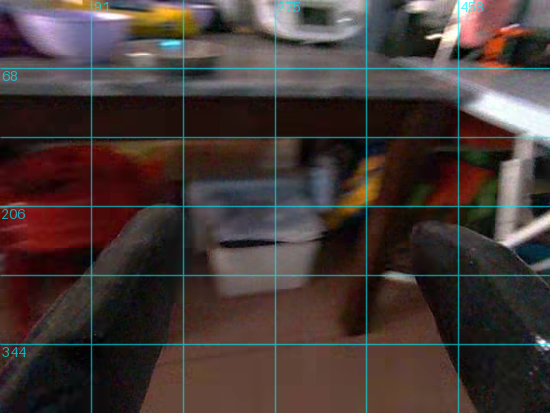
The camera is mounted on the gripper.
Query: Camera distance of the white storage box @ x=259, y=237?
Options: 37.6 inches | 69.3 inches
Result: 37.6 inches
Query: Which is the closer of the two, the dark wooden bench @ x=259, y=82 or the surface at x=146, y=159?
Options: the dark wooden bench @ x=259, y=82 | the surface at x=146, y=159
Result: the dark wooden bench @ x=259, y=82
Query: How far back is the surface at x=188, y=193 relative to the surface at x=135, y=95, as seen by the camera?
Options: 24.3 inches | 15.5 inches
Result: 24.3 inches
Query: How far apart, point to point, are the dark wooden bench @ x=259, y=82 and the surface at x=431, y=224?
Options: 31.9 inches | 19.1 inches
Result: 19.1 inches
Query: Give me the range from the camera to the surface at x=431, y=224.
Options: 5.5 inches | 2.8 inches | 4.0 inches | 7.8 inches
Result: 4.0 inches
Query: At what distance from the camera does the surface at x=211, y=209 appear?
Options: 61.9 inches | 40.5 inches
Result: 40.5 inches
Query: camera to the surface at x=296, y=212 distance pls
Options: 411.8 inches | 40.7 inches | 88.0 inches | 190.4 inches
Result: 40.7 inches
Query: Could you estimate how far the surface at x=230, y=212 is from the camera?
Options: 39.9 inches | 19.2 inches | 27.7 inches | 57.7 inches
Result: 39.9 inches
